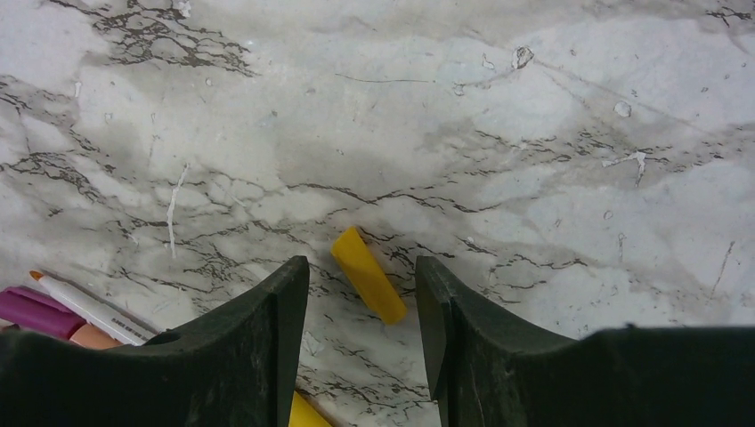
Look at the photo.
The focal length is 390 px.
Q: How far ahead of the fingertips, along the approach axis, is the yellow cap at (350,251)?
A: 0.9 cm
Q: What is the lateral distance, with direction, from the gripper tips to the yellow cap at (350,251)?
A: Left 0.5 cm
